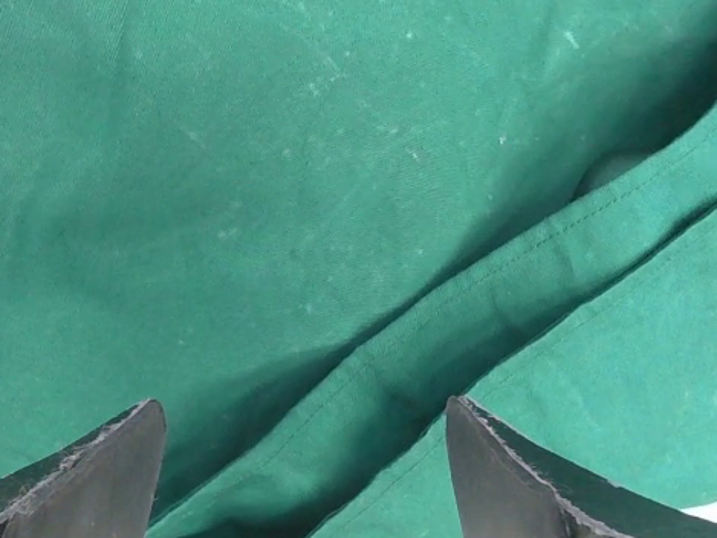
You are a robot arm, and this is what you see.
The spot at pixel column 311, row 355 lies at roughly 9.0 inches from the camera.
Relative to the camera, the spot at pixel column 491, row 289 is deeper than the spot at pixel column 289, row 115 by 1.3 inches.
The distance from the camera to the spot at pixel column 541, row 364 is 8.7 inches.
